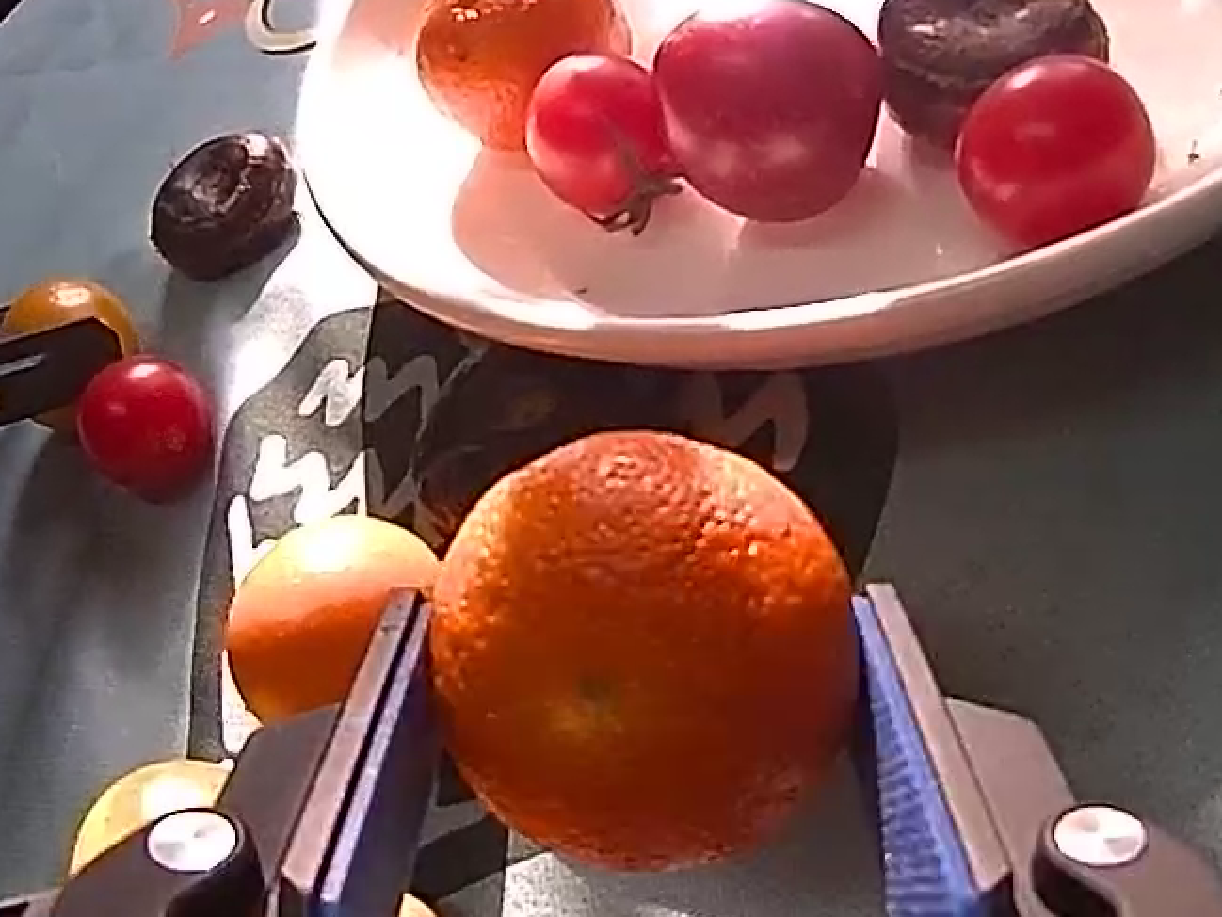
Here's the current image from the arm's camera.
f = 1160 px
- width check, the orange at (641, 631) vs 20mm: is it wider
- Yes
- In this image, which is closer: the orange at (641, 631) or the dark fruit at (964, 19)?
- The orange
